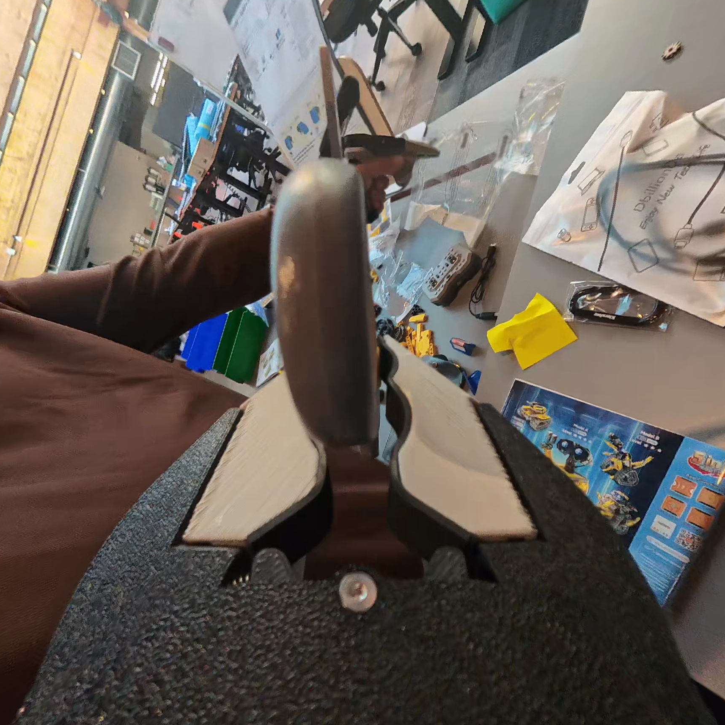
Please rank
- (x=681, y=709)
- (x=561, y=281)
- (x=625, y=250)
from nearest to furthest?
1. (x=681, y=709)
2. (x=625, y=250)
3. (x=561, y=281)

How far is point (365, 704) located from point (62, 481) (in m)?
0.29

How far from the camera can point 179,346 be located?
3137 millimetres

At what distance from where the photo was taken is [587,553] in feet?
0.20

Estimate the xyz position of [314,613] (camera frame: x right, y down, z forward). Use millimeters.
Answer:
(-7, 36, 48)

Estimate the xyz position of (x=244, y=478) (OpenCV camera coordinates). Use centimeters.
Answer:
(-2.6, 2.5, 7.3)

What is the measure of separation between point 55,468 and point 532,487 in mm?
312

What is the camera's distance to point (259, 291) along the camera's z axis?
0.51 m

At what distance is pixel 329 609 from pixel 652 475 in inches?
13.06

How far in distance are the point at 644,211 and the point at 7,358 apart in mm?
576

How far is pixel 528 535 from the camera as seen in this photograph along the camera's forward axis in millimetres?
63

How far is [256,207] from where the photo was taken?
5020mm

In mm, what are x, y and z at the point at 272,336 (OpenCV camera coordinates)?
(-335, -94, 1257)

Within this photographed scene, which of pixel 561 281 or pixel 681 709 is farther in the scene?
pixel 561 281

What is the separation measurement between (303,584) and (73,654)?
3.3 cm

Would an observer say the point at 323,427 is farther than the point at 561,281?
No

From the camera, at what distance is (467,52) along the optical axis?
187.8cm

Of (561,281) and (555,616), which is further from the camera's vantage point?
(561,281)

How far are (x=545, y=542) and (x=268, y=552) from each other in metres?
0.05

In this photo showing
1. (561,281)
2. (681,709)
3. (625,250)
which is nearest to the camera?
(681,709)

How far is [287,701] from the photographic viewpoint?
40mm

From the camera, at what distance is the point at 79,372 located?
314 millimetres

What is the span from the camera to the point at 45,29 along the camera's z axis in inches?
193.96
